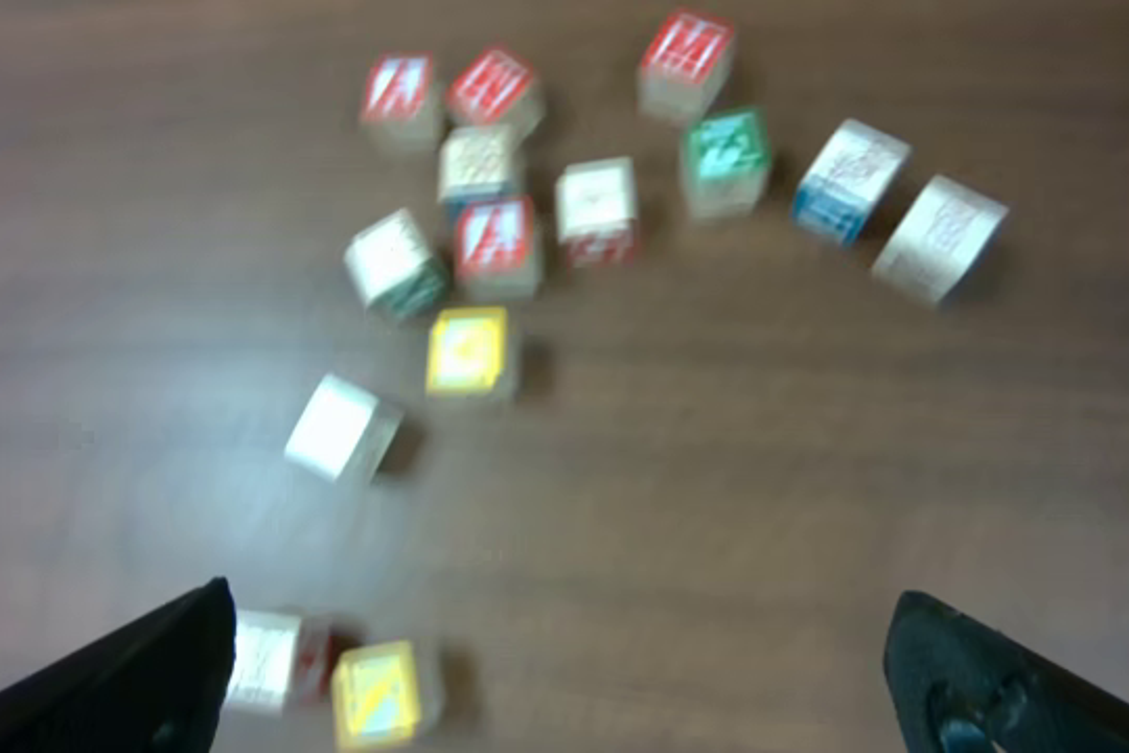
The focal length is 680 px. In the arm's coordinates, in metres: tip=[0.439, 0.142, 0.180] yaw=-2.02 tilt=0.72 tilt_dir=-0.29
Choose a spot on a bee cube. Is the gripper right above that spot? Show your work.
Bee cube: at (596, 185)
Going straight down, the gripper lands at: (626, 590)
Offset right in the image ≈ -0.008 m
Offset up in the image ≈ 0.167 m
Image right, in the arm's axes = (cos(yaw), sin(yaw)) = (cos(-2.02), sin(-2.02)) = (-0.434, -0.901)
Image up, in the arm's axes = (-sin(yaw), cos(yaw)) = (0.901, -0.434)
Move = offset right × image right + offset up × image up = -0.008 × (-0.434, -0.901) + 0.167 × (0.901, -0.434) = (0.154, -0.065) m
Target = tip + move = (0.439, 0.142) + (0.154, -0.065) = (0.593, 0.077) m
Length of the move = √(0.154² + (-0.065)²) = 0.167 m
Lined up (within 0.02 m)? 0.167 ≥ 0.02, so no
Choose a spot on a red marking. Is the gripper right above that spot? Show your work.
Red marking: at (688, 44)
Going straight down, the gripper lands at: (626, 590)
Offset right in the image ≈ 0.034 m
Offset up in the image ≈ 0.234 m
Image right, in the arm's axes = (cos(yaw), sin(yaw)) = (cos(-2.02), sin(-2.02)) = (-0.434, -0.901)
Image up, in the arm's axes = (-sin(yaw), cos(yaw)) = (0.901, -0.434)
Move = offset right × image right + offset up × image up = 0.034 × (-0.434, -0.901) + 0.234 × (0.901, -0.434) = (0.196, -0.132) m
Target = tip + move = (0.439, 0.142) + (0.196, -0.132) = (0.635, 0.010) m
Length of the move = √(0.196² + (-0.132)²) = 0.236 m
Lined up (within 0.02 m)? 0.236 ≥ 0.02, so no
